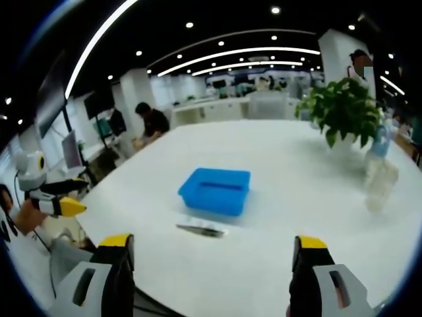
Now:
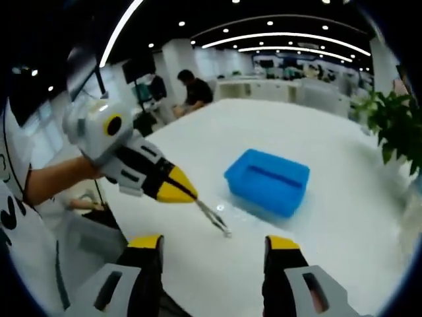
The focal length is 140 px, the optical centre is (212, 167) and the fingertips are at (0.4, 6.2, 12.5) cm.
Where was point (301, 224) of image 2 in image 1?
[250, 219]
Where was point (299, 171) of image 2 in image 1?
[240, 176]
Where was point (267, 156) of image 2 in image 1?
[213, 170]
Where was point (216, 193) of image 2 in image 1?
[173, 208]
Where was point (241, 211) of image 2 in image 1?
[198, 219]
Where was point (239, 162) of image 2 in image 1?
[189, 180]
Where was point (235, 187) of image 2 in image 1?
[189, 201]
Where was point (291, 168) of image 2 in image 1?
[234, 175]
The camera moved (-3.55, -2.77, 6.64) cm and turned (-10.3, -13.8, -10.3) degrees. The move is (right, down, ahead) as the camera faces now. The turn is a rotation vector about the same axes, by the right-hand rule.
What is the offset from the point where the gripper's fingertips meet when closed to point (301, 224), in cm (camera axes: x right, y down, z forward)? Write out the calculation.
In image 1: (250, 219)
Lens distortion: too large to triangulate
Depth by eye ≈ 22.5 cm
Right of the camera ≈ 17.8 cm
Down from the camera ≈ 11.3 cm
Offset = (right, down, depth) - fingertips = (17.8, 11.3, 22.5) - (0.4, 6.2, 12.5) = (17.4, 5.1, 10.0) cm
Between the fingers? no
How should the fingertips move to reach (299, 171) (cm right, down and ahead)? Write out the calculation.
In image 1: (240, 176)
Lens distortion: too large to triangulate
Depth by eye ≈ 28.4 cm
Right of the camera ≈ 20.5 cm
Down from the camera ≈ 0.8 cm
Offset = (right, down, depth) - fingertips = (20.5, 0.8, 28.4) - (0.4, 6.2, 12.5) = (20.1, -5.4, 15.9) cm
Between the fingers? no
